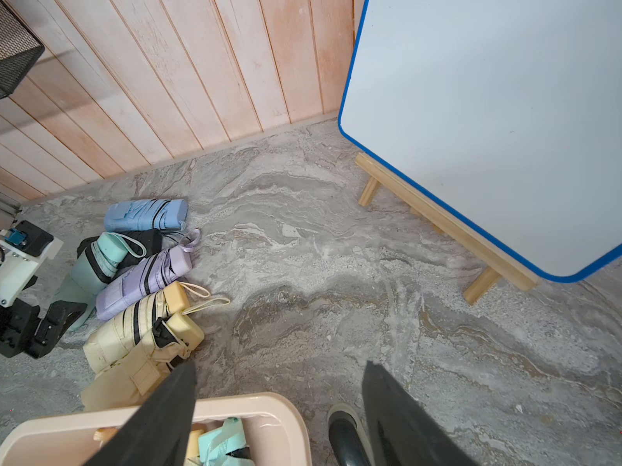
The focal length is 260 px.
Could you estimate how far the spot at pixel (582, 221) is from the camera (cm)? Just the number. 23.3
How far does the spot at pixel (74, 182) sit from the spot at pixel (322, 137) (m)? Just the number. 0.651
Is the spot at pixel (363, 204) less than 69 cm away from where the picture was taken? Yes.
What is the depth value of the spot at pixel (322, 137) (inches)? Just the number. 20.4
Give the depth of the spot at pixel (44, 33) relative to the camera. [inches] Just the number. 14.4
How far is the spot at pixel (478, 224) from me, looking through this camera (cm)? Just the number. 29.4
